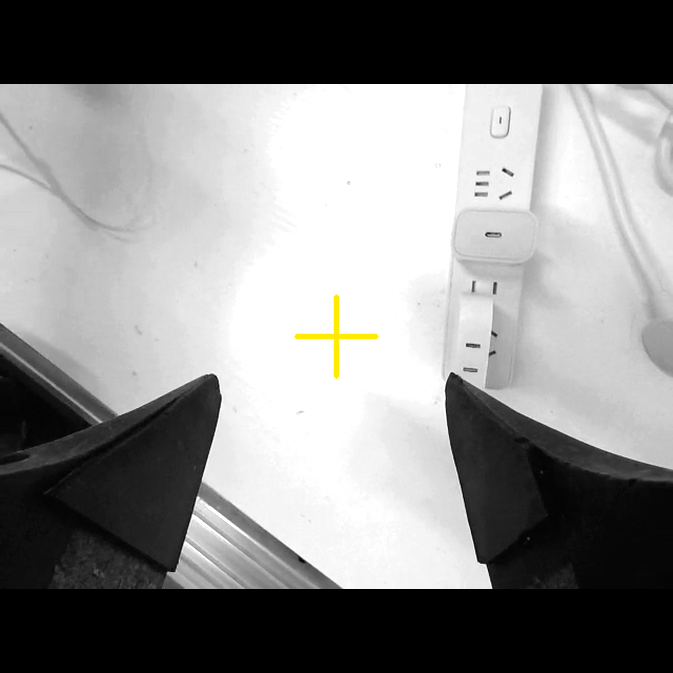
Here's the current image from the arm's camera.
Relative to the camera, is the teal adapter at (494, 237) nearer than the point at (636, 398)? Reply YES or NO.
YES
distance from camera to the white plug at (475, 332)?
The white plug at (475, 332) is at a depth of 0.211 m.
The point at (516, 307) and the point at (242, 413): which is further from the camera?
Between the point at (242, 413) and the point at (516, 307), the one that lies farther from the camera is the point at (242, 413).
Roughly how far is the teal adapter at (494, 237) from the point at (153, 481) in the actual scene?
The Euclidean distance from the teal adapter at (494, 237) to the point at (153, 481) measures 0.192 m.
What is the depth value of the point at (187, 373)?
Relative to the camera, the point at (187, 373) sits at a depth of 0.358 m.
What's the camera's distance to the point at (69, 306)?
The z-distance from the camera to the point at (69, 306) is 0.384 m.
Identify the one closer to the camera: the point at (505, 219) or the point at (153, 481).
Between the point at (505, 219) and the point at (153, 481), the one closer to the camera is the point at (153, 481).
